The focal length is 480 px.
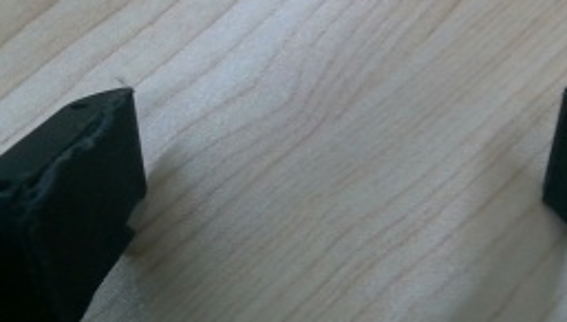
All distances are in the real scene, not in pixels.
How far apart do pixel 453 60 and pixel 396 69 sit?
0.045 feet

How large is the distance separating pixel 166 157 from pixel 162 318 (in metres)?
0.032

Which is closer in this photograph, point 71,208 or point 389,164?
point 71,208

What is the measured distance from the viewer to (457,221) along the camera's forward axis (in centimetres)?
9.5

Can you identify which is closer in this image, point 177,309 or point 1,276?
point 1,276

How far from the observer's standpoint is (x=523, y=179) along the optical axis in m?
0.097

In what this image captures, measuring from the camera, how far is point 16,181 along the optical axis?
0.206ft

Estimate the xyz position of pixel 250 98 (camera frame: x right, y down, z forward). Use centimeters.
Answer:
(-0.7, -1.4, 10.6)

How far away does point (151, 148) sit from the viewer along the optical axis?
104mm

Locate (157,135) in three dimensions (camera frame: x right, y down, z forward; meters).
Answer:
(-0.027, -0.006, 0.104)

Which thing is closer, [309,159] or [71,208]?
[71,208]

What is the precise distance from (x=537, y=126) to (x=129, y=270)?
0.295 feet

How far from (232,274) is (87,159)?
0.036 m

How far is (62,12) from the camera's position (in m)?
0.116

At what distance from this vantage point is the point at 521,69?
0.346 feet

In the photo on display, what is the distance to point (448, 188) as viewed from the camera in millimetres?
98

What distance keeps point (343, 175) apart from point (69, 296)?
0.054 m

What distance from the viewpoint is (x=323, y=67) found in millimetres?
108

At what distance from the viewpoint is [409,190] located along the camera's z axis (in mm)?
98

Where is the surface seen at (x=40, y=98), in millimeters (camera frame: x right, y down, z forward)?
(-54, -14, 109)

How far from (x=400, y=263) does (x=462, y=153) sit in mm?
27
